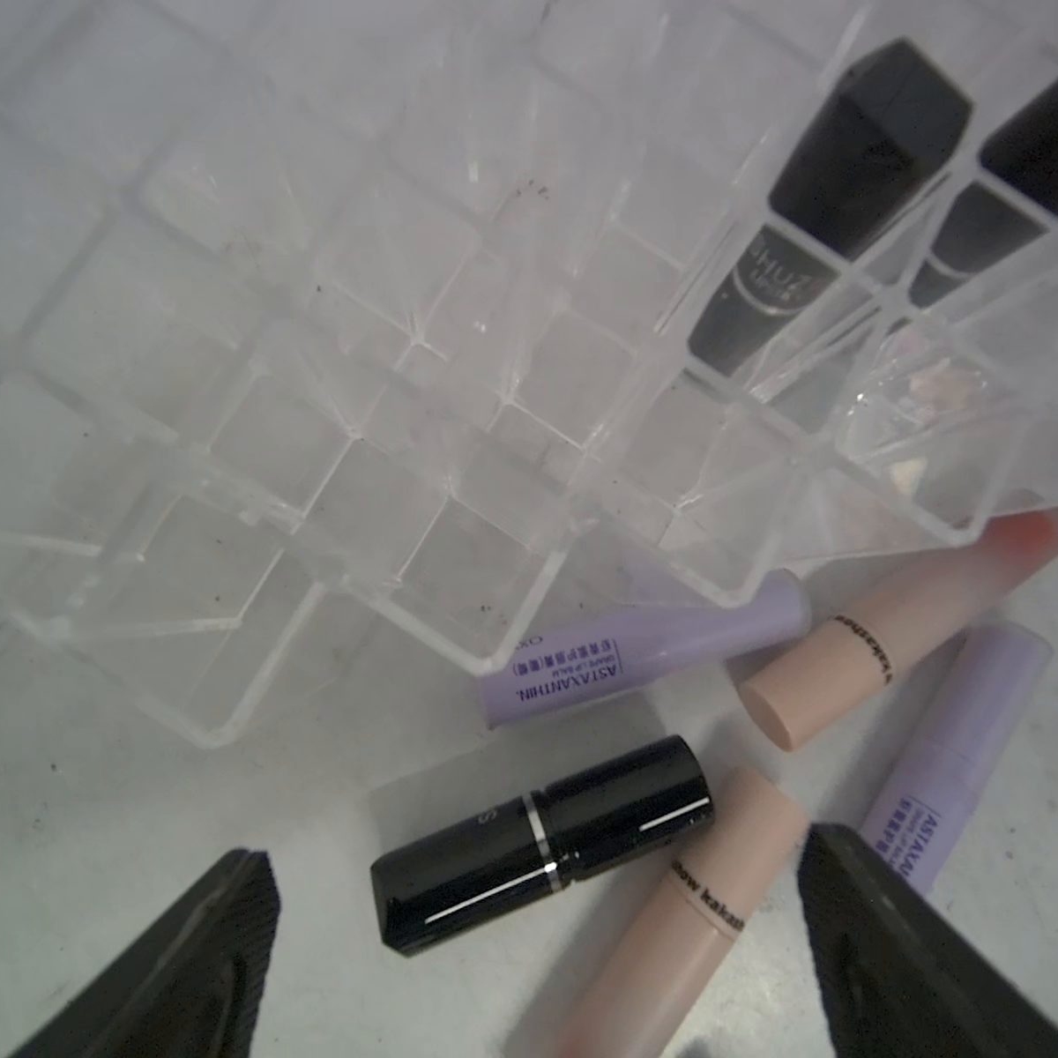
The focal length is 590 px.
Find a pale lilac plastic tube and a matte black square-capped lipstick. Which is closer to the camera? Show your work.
Pale lilac plastic tube: at (635, 659), depth: about 13.7 cm
Matte black square-capped lipstick: at (808, 220), depth: about 10.4 cm
Depths: 10.4 < 13.7
Closer to the camera: matte black square-capped lipstick
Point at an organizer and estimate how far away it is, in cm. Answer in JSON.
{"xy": [140, 550], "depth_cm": 14.1}
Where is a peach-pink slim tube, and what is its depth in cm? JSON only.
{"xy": [698, 906], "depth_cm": 12.9}
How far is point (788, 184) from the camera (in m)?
0.10
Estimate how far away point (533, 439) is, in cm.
14.9
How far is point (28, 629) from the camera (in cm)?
13.8
